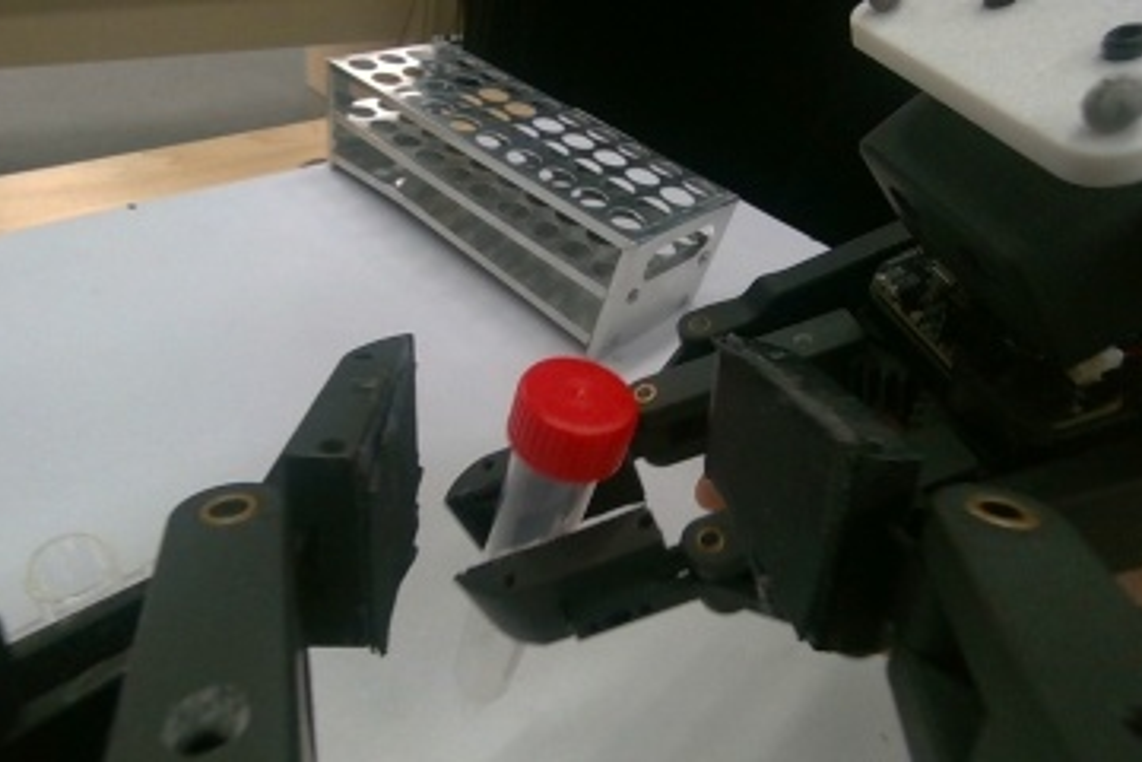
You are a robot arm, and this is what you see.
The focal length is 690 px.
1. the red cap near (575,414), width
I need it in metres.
About 0.020 metres across.
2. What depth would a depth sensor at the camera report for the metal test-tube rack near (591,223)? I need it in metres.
Somewhere near 0.333 metres.
